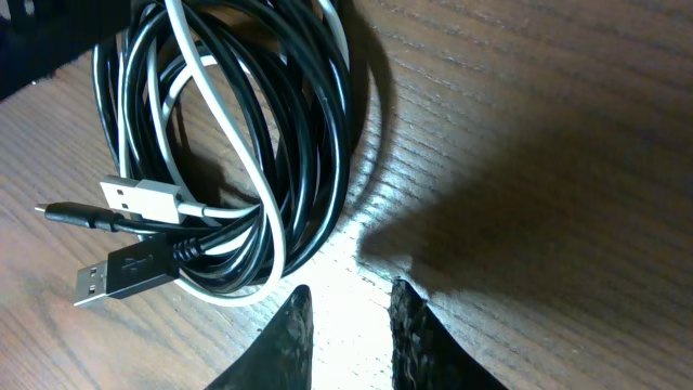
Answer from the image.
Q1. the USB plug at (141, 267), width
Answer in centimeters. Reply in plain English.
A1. 1.5 centimetres, roughly.

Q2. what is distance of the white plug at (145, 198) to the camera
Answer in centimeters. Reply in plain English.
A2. Estimated at 11.0 centimetres.

